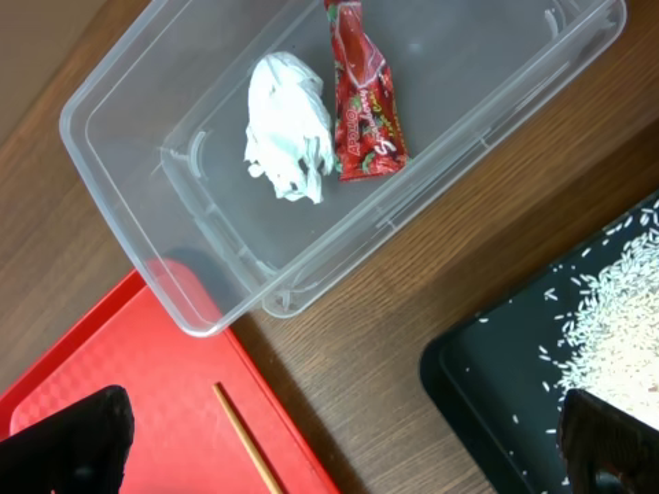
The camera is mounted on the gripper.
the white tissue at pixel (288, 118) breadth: 2.3 in
